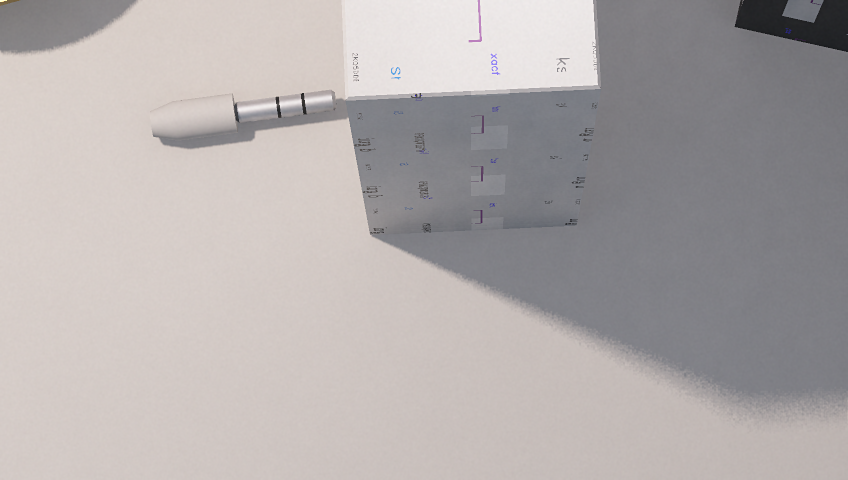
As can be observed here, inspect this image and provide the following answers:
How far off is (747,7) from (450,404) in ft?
0.474

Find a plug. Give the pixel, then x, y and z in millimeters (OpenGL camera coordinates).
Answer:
(228, 113), at (-57, 37, -842)

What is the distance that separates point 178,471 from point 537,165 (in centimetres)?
15.2

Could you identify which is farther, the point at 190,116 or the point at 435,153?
the point at 190,116

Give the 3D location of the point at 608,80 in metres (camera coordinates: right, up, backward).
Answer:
(0.055, 0.048, -0.854)

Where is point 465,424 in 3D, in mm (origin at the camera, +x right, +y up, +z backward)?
(12, -54, -835)

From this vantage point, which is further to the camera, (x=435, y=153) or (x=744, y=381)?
(x=744, y=381)

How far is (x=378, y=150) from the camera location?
0.736 metres

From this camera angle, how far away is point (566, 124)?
2.352ft

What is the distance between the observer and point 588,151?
29.45 inches

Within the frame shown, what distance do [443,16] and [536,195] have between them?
124mm

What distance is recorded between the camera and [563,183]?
0.786 m

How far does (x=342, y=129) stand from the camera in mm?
852

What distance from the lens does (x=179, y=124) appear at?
84.2 centimetres

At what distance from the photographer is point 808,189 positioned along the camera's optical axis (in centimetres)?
84.6

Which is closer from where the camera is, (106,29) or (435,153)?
(435,153)

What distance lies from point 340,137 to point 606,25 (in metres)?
0.086

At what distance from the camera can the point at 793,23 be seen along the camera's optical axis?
2.749ft
